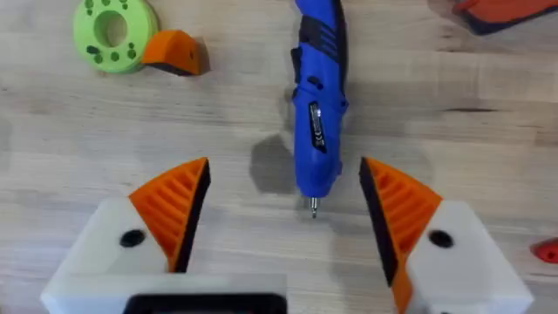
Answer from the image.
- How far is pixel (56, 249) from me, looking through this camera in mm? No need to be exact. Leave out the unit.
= 392
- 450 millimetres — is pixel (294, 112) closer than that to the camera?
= Yep.
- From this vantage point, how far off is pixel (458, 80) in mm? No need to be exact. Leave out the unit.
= 333
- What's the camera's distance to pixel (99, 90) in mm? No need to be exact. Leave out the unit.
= 364
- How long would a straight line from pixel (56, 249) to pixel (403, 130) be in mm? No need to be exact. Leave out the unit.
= 436
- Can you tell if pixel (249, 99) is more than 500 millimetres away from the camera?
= Nope.
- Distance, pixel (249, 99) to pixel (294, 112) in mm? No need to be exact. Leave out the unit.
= 51
